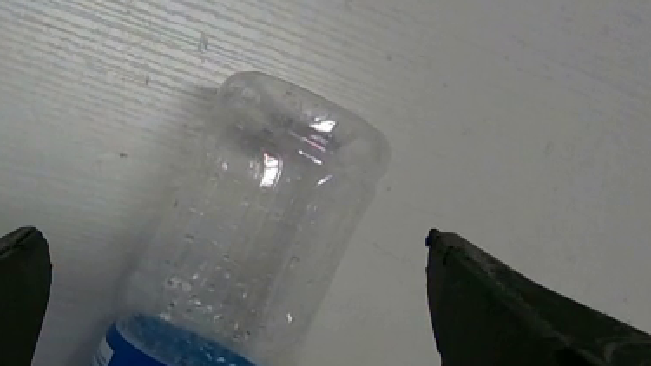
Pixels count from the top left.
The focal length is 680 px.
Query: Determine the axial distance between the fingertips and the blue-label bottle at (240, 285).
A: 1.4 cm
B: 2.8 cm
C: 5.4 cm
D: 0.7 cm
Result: C
